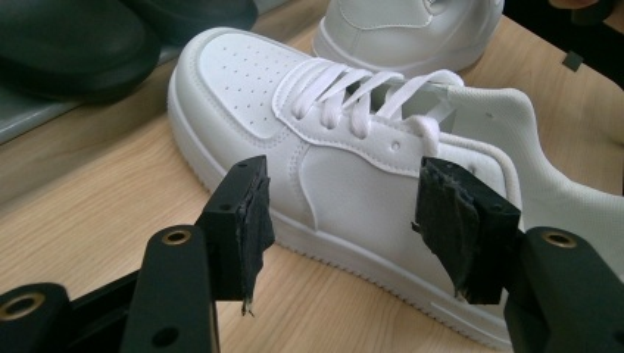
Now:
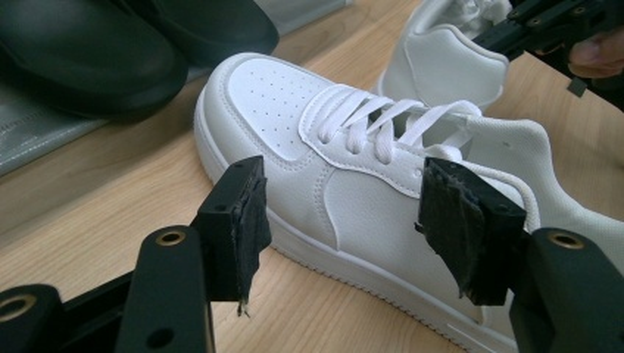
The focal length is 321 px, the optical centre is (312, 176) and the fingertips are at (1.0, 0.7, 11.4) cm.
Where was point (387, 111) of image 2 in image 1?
[365, 83]
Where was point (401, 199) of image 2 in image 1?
[378, 175]
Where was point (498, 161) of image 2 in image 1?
[479, 131]
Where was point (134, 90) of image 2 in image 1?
[103, 69]
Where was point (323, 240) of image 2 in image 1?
[300, 220]
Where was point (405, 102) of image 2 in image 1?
[383, 74]
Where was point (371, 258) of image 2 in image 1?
[351, 237]
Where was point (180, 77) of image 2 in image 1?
[152, 55]
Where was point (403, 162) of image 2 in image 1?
[380, 136]
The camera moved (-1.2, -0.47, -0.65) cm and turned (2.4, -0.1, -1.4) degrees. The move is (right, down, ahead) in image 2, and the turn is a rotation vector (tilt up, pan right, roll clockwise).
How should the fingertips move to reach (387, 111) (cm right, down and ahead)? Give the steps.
Match in image 1: (365, 83)
Lens distortion: small
Without the rotation = (365, 83) rotated by (-2.4, 0.1, 1.4) degrees = (367, 99)
Disparity in x = 367 - 387 = -20 px
Pixels from centre = 367 - 312 = 55 px
Depth = (focal length · move right - pixels from centre · move ahead) / disparity = (321 · (-1.2) - 55 · (-0.65)) / (-20) = (-385.2 - (-35.75)) / (-20) = -349.45 / (-20) = 17.5 cm
Right of the camera = (x - centre x) · depth / focal length = (387 - 312) · 17.5 / 321 = 4.1 cm
Down from the camera = (y - centre y) · depth / focal length = (111 - 176) · 17.5 / 321 = -3.5 cm
Offset = (right, down, depth) - fingertips = (4.1, -3.5, 17.5) - (1.0, 0.7, 11.4) = (3.1, -4.2, 6.1) cm
Between the fingers? no
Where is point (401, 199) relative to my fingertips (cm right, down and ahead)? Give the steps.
Match in image 1: (378, 175)
Lens distortion: small
Without the rotation = (378, 175) rotated by (-2.4, 0.1, 1.4) degrees = (378, 190)
Disparity in x = 378 - 401 = -23 px
Pixels from centre = 378 - 312 = 66 px
Depth = (focal length · move right - pixels from centre · move ahead) / disparity = (321 · (-1.2) - 66 · (-0.65)) / (-23) = (-385.2 - (-42.9)) / (-23) = -342.3 / (-23) = 14.9 cm
Right of the camera = (x - centre x) · depth / focal length = (401 - 312) · 14.9 / 321 = 4.1 cm
Down from the camera = (y - centre y) · depth / focal length = (199 - 176) · 14.9 / 321 = 1.1 cm
Offset = (right, down, depth) - fingertips = (4.1, 1.1, 14.9) - (1.0, 0.7, 11.4) = (3.1, 0.4, 3.5) cm
Between the fingers? no
